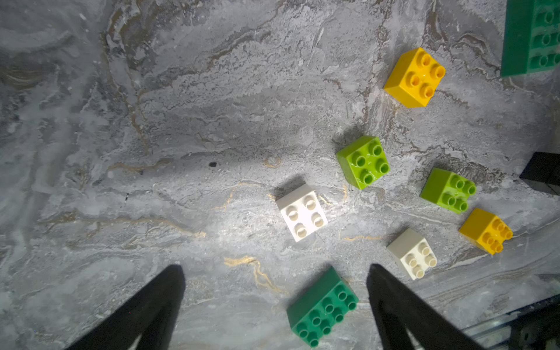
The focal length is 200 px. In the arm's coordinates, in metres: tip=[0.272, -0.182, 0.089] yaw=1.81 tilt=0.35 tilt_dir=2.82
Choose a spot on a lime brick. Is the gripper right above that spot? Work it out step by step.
Lime brick: pixel (362, 159)
Where the gripper would land: (259, 211)
Error right in the image ~ 0.083 m
Error up in the image ~ 0.045 m
Image right, in the arm's axes = (cos(yaw), sin(yaw)) = (cos(1.81), sin(1.81)) = (-0.237, 0.972)
Image up, in the arm's axes = (-sin(yaw), cos(yaw)) = (-0.972, -0.237)
Move = error right * image right + error up * image up = 0.083 * (-0.237, 0.972) + 0.045 * (-0.972, -0.237) = (-0.063, 0.070) m
New position = tip + move = (0.272, -0.182) + (-0.063, 0.070) = (0.209, -0.112) m
Length of the move = sqrt((-0.063)**2 + 0.070**2) = 0.094 m
Lined up (within 0.02 m)? 0.094 >= 0.02, so no
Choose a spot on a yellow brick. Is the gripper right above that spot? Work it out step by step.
Yellow brick: pixel (417, 74)
Where the gripper would land: (259, 211)
Error right in the image ~ 0.124 m
Error up in the image ~ 0.106 m
Image right, in the arm's axes = (cos(yaw), sin(yaw)) = (cos(1.81), sin(1.81)) = (-0.237, 0.972)
Image up, in the arm's axes = (-sin(yaw), cos(yaw)) = (-0.972, -0.237)
Move = error right * image right + error up * image up = 0.124 * (-0.237, 0.972) + 0.106 * (-0.972, -0.237) = (-0.132, 0.095) m
New position = tip + move = (0.272, -0.182) + (-0.132, 0.095) = (0.140, -0.087) m
Length of the move = sqrt((-0.132)**2 + 0.095**2) = 0.163 m
Lined up (within 0.02 m)? 0.163 >= 0.02, so no
